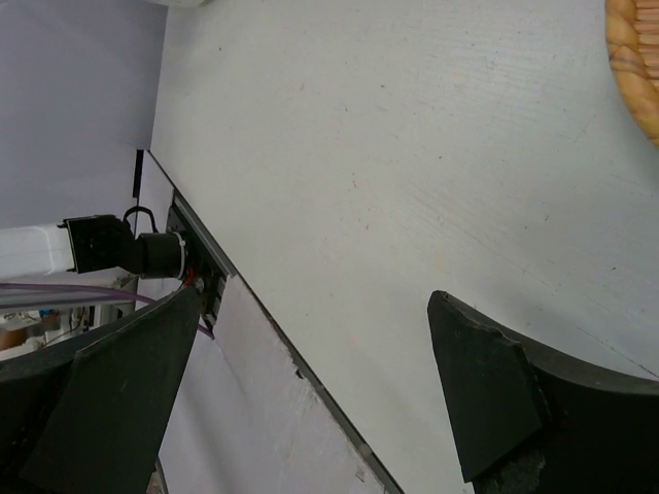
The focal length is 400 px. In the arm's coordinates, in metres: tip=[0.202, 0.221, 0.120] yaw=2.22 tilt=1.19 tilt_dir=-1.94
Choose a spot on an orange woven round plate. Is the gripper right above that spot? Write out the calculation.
Orange woven round plate: at (632, 21)
Where the gripper would land: (475, 289)
Gap right in the picture ≈ 0.078 m
Gap up in the picture ≈ 0.099 m
Picture right, in the arm's axes = (cos(yaw), sin(yaw)) = (cos(2.22), sin(2.22)) = (-0.605, 0.797)
Picture up, in the arm's axes = (-sin(yaw), cos(yaw)) = (-0.797, -0.605)
Move = gap right × picture right + gap up × picture up = 0.078 × (-0.605, 0.797) + 0.099 × (-0.797, -0.605) = (-0.126, 0.002) m
Goal = tip + move = (0.202, 0.221) + (-0.126, 0.002) = (0.076, 0.223) m
Distance to move = √((-0.126)² + 0.002²) = 0.126 m
Lined up (within 0.02 m)? 0.126 ≥ 0.02, so no
